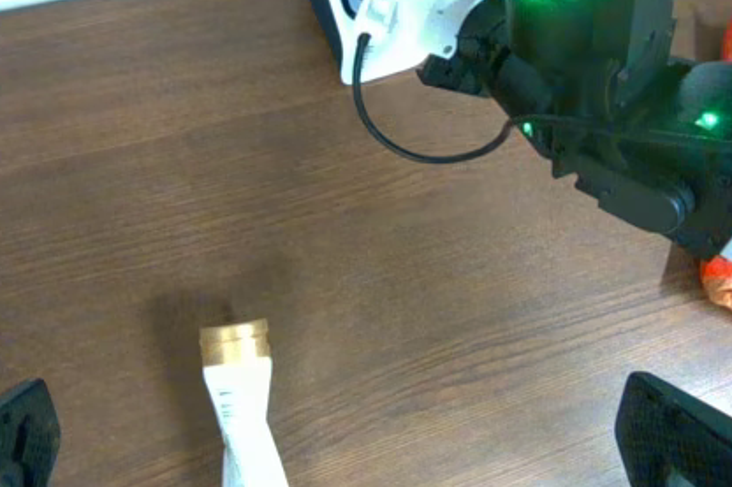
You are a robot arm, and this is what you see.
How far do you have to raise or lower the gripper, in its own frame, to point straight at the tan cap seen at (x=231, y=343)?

down by 18.1 centimetres

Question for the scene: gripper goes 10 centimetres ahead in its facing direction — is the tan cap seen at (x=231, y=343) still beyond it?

yes

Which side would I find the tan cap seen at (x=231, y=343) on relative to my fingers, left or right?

left

